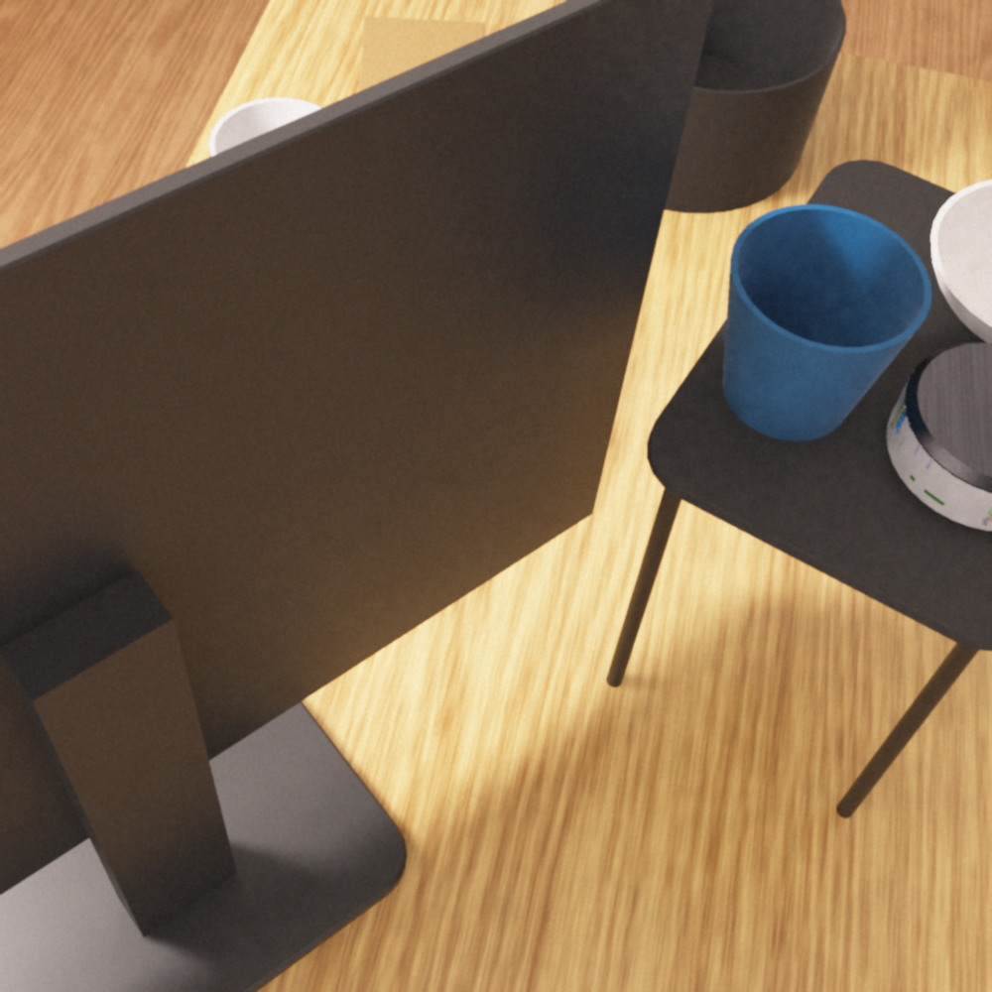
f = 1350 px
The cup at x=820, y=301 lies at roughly six hundred nineteen millimetres from the camera.
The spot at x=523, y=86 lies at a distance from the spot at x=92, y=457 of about one hundred eighty-five millimetres.
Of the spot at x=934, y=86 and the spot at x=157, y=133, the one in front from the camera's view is the spot at x=934, y=86.
